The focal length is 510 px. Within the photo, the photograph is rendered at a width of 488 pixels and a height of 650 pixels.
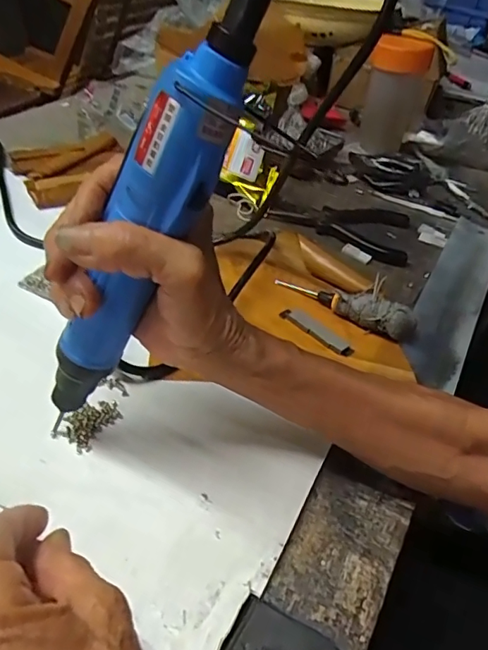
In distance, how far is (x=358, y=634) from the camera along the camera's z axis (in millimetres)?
253

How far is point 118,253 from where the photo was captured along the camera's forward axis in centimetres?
21.0

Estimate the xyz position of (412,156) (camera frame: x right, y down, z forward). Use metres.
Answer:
(0.242, -0.243, 0.731)

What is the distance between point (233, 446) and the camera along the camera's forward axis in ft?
1.051

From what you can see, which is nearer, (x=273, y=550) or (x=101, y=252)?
(x=101, y=252)

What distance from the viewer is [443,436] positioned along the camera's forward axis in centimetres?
28.1

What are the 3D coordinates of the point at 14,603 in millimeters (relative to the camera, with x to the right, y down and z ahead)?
(-76, 93, 169)

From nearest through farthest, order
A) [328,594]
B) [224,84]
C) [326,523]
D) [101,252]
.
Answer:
[224,84] < [101,252] < [328,594] < [326,523]

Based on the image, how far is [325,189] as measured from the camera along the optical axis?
633 mm

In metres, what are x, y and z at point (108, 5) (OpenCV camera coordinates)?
(-0.341, -0.803, 1.277)

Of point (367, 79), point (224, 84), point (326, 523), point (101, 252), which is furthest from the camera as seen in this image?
point (367, 79)

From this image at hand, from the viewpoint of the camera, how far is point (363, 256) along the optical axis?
1.666 feet

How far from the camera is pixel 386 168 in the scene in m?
0.625

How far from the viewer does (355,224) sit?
1.831ft

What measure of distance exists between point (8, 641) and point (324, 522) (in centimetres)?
18.2

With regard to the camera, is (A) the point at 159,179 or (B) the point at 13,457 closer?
(A) the point at 159,179

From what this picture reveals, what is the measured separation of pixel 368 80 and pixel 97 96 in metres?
0.363

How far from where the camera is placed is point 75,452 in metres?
0.311

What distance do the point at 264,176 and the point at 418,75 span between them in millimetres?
267

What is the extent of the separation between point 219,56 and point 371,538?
25.9 cm

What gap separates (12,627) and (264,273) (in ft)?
1.153

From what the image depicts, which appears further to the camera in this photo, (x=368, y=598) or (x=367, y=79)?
(x=367, y=79)

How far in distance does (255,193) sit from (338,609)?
409 mm
